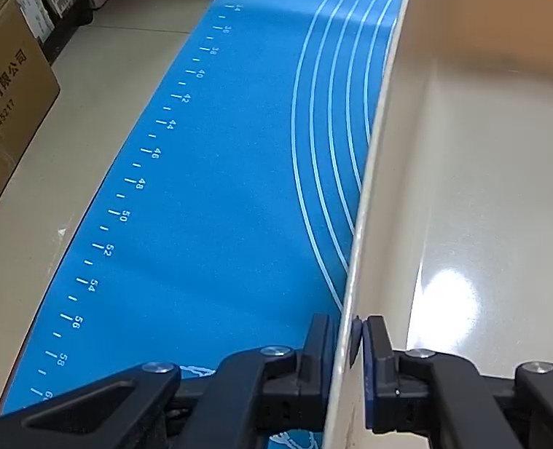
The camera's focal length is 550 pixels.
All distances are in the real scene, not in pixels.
The distance separating point (265, 295) and point (95, 206) is roughly 10.2 centimetres.
The range from the camera to point (325, 307) is 23.7 centimetres.
The scene depth at point (308, 76) is 30.2 centimetres.
